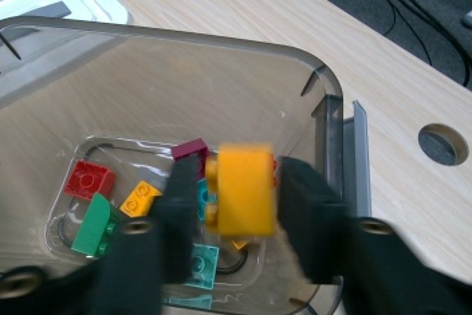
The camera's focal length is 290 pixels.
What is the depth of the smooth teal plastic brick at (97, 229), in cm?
21.8
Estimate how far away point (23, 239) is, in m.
0.264
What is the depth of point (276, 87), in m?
0.205
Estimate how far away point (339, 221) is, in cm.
7.5
